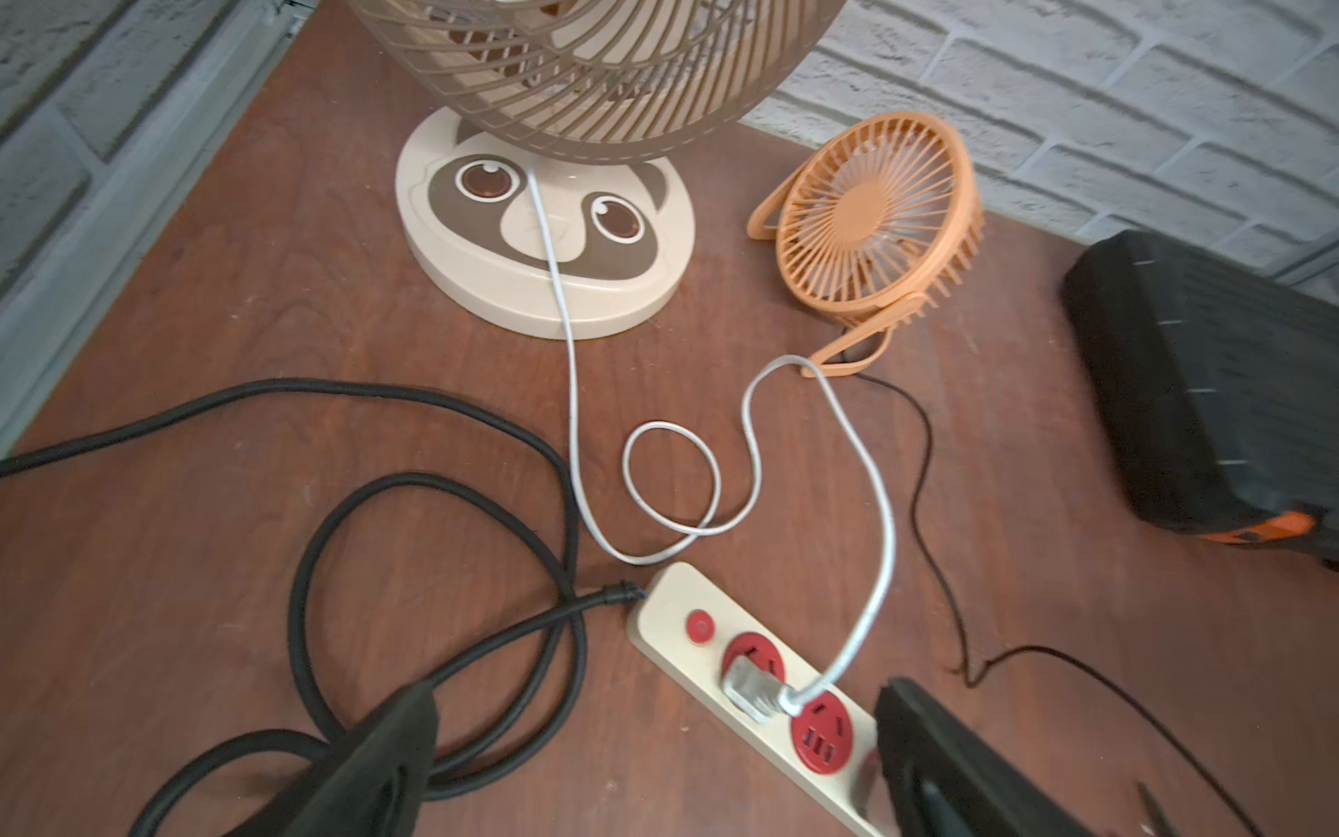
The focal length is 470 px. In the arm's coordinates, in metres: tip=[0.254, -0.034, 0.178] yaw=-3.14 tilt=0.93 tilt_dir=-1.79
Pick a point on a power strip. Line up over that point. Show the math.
Power strip: pixel (685, 646)
Where the gripper would land: (570, 671)
Gap right in the picture ~ 0.057 m
Gap up in the picture ~ 0.010 m
Picture right, in the arm's axes = (cos(yaw), sin(yaw)) = (cos(-3.14), sin(-3.14)) = (-1.000, -0.002)
Picture up, in the arm's axes = (-sin(yaw), cos(yaw)) = (0.002, -1.000)
Move = gap right * picture right + gap up * picture up = 0.057 * (-1.000, -0.002) + 0.010 * (0.002, -1.000) = (-0.057, -0.010) m
New position = tip + move = (0.254, -0.034) + (-0.057, -0.010) = (0.197, -0.044) m
Length of the move = sqrt((-0.057)**2 + (-0.010)**2) = 0.058 m
Lined up before the move (within 0.02 m)? 0.058 >= 0.02, so no
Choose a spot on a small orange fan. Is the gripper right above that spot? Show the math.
Small orange fan: pixel (876, 234)
Where the gripper would land: (570, 671)
Gap right in the picture ~ 0.174 m
Gap up in the picture ~ 0.246 m
Picture right, in the arm's axes = (cos(yaw), sin(yaw)) = (cos(-3.14), sin(-3.14)) = (-1.000, -0.002)
Picture up, in the arm's axes = (-sin(yaw), cos(yaw)) = (0.002, -1.000)
Move = gap right * picture right + gap up * picture up = 0.174 * (-1.000, -0.002) + 0.246 * (0.002, -1.000) = (-0.174, -0.246) m
New position = tip + move = (0.254, -0.034) + (-0.174, -0.246) = (0.080, -0.280) m
Length of the move = sqrt((-0.174)**2 + (-0.246)**2) = 0.301 m
Lined up (within 0.02 m)? 0.301 >= 0.02, so no
